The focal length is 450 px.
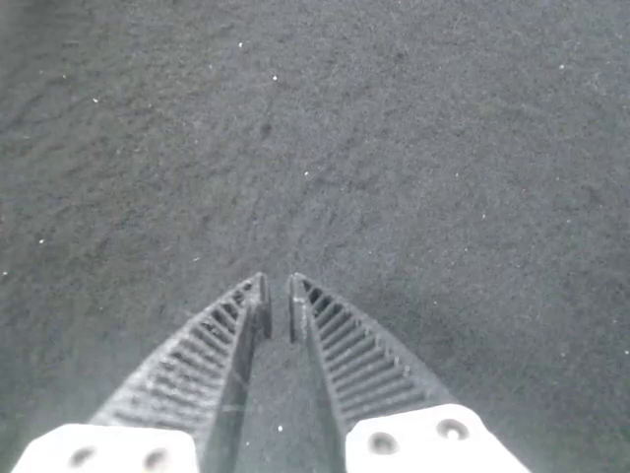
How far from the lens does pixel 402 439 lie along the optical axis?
0.075 meters

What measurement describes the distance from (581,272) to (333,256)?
0.091 metres

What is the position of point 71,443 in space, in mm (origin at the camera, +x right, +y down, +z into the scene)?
(-39, 35, 73)

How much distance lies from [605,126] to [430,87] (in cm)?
7.2

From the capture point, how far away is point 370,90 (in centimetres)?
18.8

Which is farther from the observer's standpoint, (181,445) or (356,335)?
(356,335)

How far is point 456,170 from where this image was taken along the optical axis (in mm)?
178

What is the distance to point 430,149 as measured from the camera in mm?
180

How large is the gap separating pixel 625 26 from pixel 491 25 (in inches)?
2.37

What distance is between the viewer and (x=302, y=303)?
0.391ft

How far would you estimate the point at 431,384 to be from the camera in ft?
0.292

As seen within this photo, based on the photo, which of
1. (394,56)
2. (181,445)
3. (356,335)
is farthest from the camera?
(394,56)

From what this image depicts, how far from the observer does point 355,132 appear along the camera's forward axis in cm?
18.3

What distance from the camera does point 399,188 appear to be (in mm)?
175

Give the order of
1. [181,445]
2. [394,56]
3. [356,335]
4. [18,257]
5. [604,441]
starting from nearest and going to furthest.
[181,445] < [356,335] < [604,441] < [18,257] < [394,56]

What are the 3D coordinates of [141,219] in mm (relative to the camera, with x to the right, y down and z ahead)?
(-65, -4, 173)

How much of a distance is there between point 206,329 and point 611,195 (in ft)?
0.529

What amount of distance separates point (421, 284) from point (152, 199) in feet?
0.355

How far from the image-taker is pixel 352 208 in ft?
0.568

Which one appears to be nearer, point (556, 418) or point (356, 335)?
point (356, 335)

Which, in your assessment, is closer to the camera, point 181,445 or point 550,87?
point 181,445

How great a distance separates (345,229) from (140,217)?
0.260 ft

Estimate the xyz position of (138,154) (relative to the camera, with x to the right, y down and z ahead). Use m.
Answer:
(-0.069, -0.030, 0.181)
